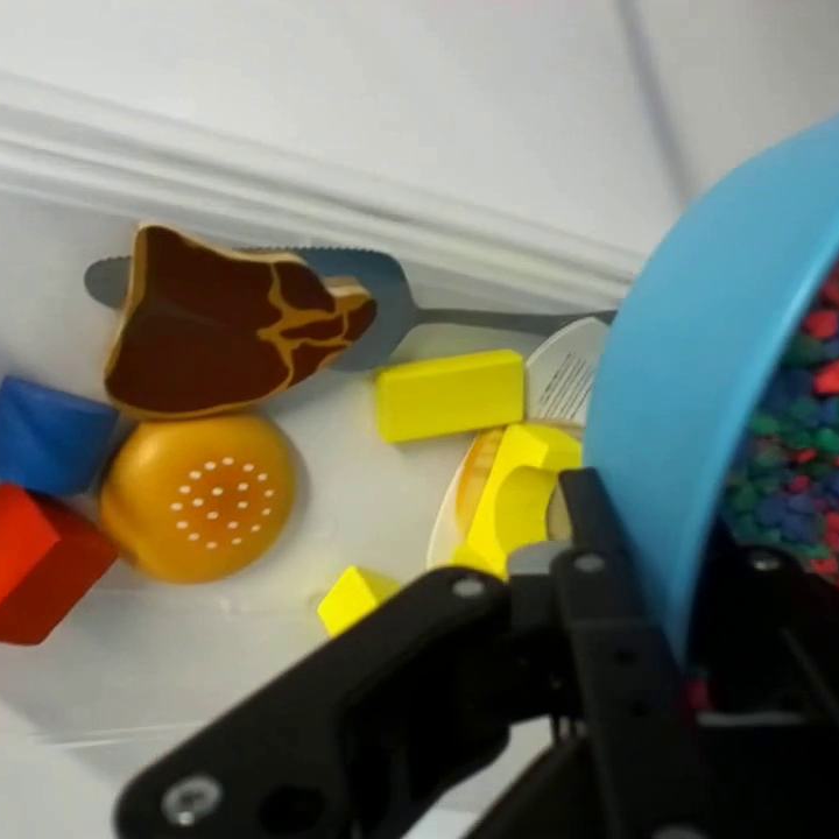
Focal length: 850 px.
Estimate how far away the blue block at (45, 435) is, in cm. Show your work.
True size: about 3.3 cm
Edge pixels: (29, 490), (59, 392)
Size in pixels = sqrt((59 - 29)^2 + (490 - 392)^2) = 102 px
Distance = focal length * true size / size in pixels = 850 * 3.3 / 102 = 27.5 cm
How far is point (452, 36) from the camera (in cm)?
31.0
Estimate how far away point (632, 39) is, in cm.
34.7
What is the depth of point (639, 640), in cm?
10.1
